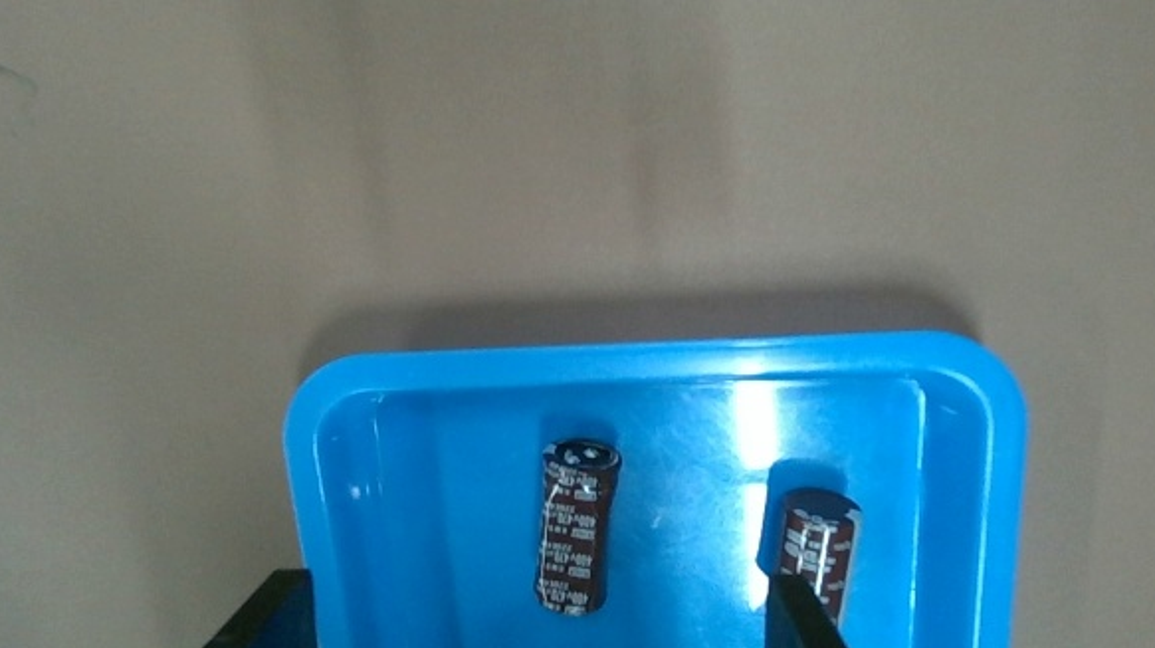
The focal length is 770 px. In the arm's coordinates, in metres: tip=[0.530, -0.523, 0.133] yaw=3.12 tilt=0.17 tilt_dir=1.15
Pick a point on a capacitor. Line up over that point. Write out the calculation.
Capacitor: pixel (579, 468)
Going straight down, the gripper lands at: (585, 396)
Offset right in the image ≈ -0.001 m
Offset up in the image ≈ -0.018 m
Image right, in the arm's axes = (cos(yaw), sin(yaw)) = (cos(3.12), sin(3.12)) = (-1.000, 0.022)
Image up, in the arm's axes = (-sin(yaw), cos(yaw)) = (-0.022, -1.000)
Move = offset right · image right + offset up · image up = -0.001 · (-1.000, 0.022) + (-0.018) · (-0.022, -1.000) = (0.001, 0.018) m
Target = tip + move = (0.530, -0.523) + (0.001, 0.018) = (0.531, -0.505) m
Distance to move = √(0.001² + 0.018²) = 0.018 m
Lined up before the move (within 0.02 m)? 0.018 < 0.02, so yes
